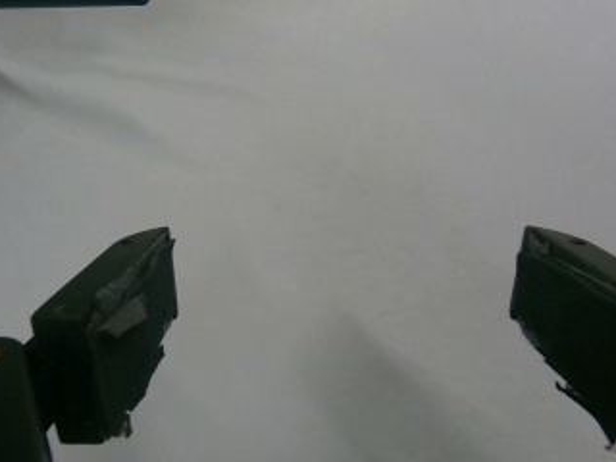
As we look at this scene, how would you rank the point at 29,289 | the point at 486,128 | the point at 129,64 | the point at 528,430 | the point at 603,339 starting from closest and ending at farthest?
the point at 603,339
the point at 528,430
the point at 29,289
the point at 486,128
the point at 129,64

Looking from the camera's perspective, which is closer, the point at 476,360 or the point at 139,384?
the point at 139,384

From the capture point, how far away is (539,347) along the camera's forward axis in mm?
88

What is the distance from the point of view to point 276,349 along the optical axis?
0.467ft

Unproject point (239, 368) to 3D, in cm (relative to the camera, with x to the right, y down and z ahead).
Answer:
(-2.3, 4.6, 13.9)

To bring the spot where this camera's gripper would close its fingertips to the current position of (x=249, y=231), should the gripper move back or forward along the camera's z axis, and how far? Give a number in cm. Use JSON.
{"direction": "forward", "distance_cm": 5.6}

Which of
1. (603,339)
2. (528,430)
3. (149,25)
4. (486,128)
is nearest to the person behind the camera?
(603,339)

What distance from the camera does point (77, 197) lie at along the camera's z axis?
0.179 metres

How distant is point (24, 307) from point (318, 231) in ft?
0.373

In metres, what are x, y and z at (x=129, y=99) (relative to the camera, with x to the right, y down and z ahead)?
(-0.092, -0.068, 0.214)

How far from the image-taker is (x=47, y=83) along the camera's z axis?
0.730ft

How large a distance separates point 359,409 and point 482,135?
137 millimetres

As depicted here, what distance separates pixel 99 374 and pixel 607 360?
8.4 centimetres

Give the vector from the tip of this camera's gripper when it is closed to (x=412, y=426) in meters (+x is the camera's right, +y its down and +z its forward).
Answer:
(0.025, 0.052, 0.017)

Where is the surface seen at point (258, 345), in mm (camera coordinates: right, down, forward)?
(-17, 39, 143)

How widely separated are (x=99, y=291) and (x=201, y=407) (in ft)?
0.258

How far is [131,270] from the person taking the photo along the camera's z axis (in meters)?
0.077

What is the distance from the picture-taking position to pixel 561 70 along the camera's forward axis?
0.224 m

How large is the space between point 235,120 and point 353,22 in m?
0.106

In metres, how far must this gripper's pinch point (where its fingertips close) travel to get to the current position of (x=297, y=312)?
0.044

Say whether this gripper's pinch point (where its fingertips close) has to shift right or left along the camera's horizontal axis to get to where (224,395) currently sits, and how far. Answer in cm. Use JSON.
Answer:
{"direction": "left", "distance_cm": 3.5}

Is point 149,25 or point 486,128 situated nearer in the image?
point 486,128

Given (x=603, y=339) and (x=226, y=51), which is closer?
(x=603, y=339)

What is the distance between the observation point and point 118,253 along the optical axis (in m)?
0.083

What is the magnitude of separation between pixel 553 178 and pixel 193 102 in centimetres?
17.4

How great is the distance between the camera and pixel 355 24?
0.250 metres

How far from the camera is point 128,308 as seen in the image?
7.4 cm
